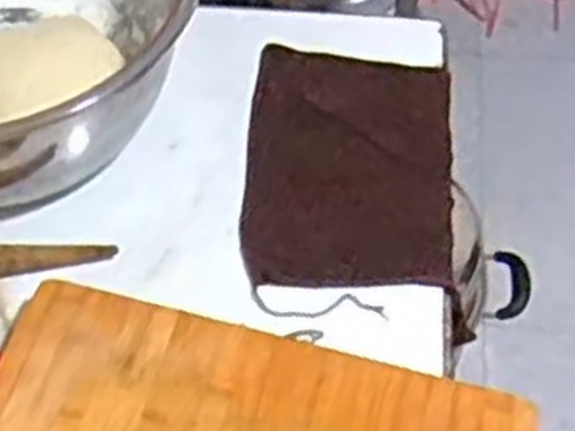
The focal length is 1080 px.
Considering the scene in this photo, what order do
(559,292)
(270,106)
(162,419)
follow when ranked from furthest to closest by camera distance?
(559,292)
(270,106)
(162,419)

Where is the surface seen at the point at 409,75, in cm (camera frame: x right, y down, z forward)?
(11.1, -12.9, 101.1)

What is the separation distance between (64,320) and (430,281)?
0.935 ft

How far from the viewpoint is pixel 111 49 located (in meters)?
0.96

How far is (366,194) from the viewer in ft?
3.03

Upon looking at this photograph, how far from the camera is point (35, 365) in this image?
0.76 m

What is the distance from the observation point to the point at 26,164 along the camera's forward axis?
85.0cm

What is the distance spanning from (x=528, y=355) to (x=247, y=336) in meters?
0.92

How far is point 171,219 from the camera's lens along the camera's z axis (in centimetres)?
89.3

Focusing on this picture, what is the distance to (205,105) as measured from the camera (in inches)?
38.88

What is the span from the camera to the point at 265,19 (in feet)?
3.40

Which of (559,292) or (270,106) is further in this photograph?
(559,292)

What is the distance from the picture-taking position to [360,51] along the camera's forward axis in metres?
1.03

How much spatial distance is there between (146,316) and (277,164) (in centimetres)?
20.5

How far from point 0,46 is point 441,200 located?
40.8 centimetres

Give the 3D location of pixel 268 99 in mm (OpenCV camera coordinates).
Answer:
(-17, -104, 971)

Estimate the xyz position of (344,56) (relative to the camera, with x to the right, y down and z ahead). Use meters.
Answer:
(0.053, -0.150, 1.030)

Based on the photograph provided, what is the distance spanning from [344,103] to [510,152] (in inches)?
39.34

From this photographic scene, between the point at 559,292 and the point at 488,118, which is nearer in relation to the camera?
the point at 559,292

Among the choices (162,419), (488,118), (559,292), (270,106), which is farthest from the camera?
(488,118)

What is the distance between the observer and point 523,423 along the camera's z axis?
2.468 ft

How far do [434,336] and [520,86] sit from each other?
4.348 ft
